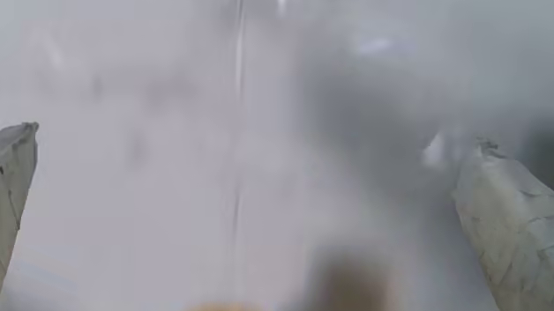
What's the range from the camera to the spot at x=107, y=254?
The distance between the lens and the spot at x=107, y=254 is 284 millimeters.

please estimate depth for the spot at x=302, y=248
The z-distance from the camera to the spot at x=302, y=248 is 234 millimeters.

Compare the depth of the spot at x=77, y=239 and the spot at x=317, y=132. Which is farther?
Seen from the camera, of the spot at x=77, y=239 and the spot at x=317, y=132 the further one is the spot at x=77, y=239.

Tell me: the spot at x=48, y=151 or the spot at x=336, y=301, which is nearer the camera?
Of the spot at x=48, y=151 and the spot at x=336, y=301, the lower depth value goes to the spot at x=336, y=301.

how far apart the spot at x=48, y=151 and the spot at x=107, y=254
Taking depth into account, the spot at x=48, y=151 and the spot at x=107, y=254 are 61 millimeters apart.

Would the spot at x=3, y=10 be more than 500 millimeters from the camera in this shot? Return a boolean.
False

